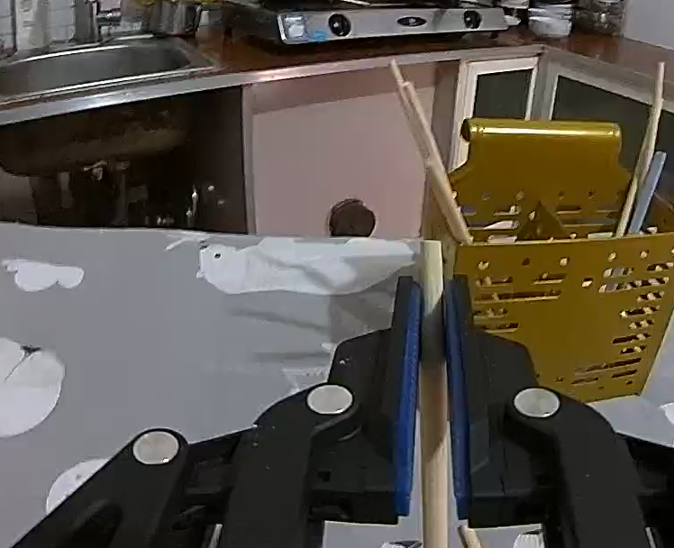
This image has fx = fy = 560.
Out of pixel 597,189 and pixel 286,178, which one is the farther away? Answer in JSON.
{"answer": "pixel 286,178"}
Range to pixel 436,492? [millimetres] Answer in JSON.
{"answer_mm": 113}
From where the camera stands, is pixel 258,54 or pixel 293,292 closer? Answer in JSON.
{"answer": "pixel 293,292"}
